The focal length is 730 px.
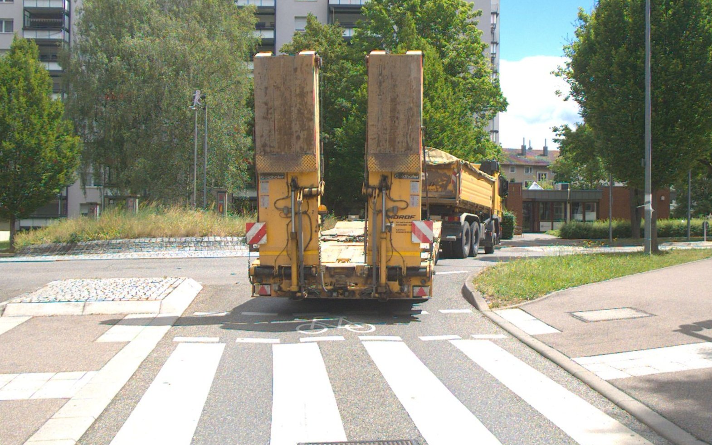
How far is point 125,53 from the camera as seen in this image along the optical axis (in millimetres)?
47837

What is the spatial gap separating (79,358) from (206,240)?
15.1 meters

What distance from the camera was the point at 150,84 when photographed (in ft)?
161

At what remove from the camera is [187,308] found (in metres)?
10.7

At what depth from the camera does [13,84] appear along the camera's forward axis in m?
38.0

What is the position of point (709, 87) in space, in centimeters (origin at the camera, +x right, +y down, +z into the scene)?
(1059, -387, 2148)

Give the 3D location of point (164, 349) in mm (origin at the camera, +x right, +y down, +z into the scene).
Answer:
(-2010, 1274, 7826)

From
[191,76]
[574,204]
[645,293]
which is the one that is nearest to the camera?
[645,293]

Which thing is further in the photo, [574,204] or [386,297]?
[574,204]

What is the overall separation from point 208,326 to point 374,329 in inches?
82.2

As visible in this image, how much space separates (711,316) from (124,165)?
44.1 meters

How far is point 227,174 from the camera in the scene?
46.9 m

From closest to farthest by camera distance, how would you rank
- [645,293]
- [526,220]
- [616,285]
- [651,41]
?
[645,293]
[616,285]
[651,41]
[526,220]

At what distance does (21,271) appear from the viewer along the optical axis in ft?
59.4

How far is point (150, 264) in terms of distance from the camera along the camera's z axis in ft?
62.0

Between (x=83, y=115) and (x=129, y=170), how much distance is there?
4580 mm

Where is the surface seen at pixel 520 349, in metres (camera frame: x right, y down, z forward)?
(1.78, 1.31, 7.93)

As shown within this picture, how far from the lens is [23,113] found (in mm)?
37322

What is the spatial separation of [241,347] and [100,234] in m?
16.3

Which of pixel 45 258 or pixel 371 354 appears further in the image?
pixel 45 258

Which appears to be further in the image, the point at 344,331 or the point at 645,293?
the point at 645,293

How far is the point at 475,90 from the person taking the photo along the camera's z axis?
158 feet

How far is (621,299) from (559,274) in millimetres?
2997
